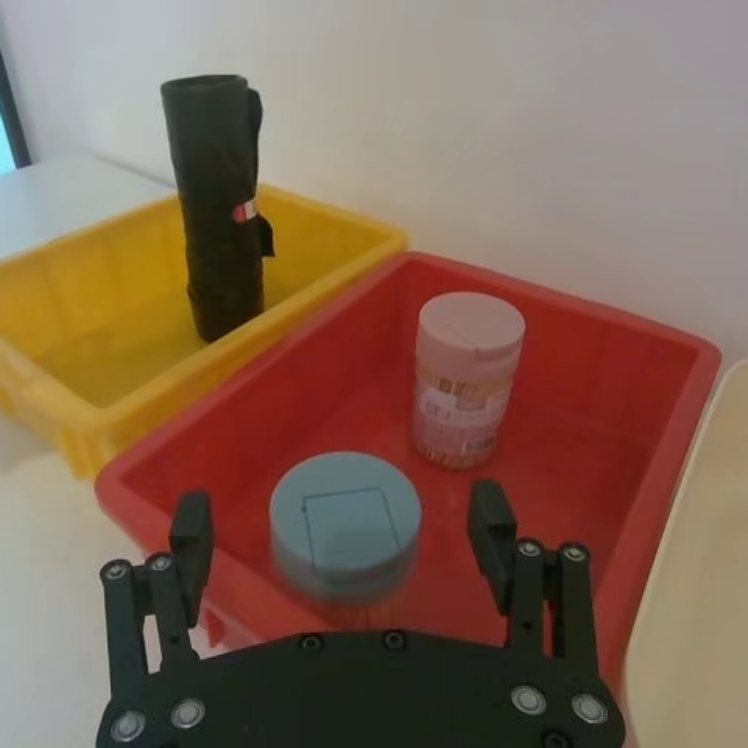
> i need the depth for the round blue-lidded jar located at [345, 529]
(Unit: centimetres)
19.0 centimetres
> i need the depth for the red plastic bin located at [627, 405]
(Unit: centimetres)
32.6 centimetres
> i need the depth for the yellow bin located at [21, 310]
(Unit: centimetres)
37.8 centimetres
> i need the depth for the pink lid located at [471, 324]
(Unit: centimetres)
28.5 centimetres
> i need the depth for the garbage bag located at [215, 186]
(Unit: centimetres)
34.0 centimetres
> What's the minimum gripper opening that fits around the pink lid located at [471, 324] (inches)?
1.8 inches
